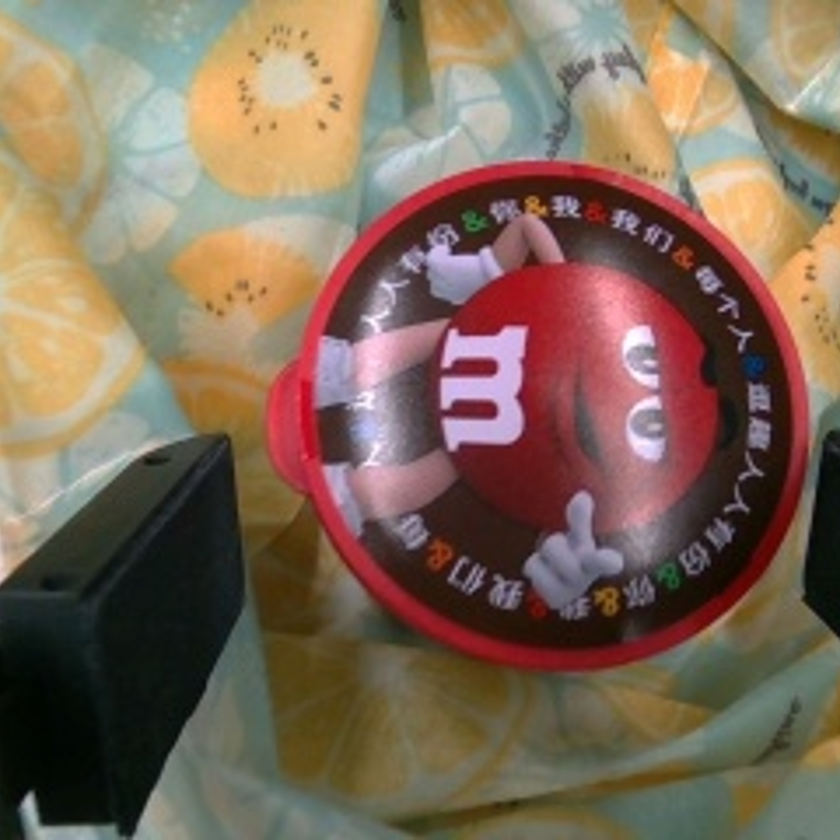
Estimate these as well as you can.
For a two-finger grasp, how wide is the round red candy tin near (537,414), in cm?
Roughly 6.0 cm.
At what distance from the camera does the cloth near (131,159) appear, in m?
Roughly 0.156 m.
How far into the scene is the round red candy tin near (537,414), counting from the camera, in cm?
Roughly 8.7 cm.
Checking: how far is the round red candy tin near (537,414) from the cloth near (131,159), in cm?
Roughly 11.5 cm.
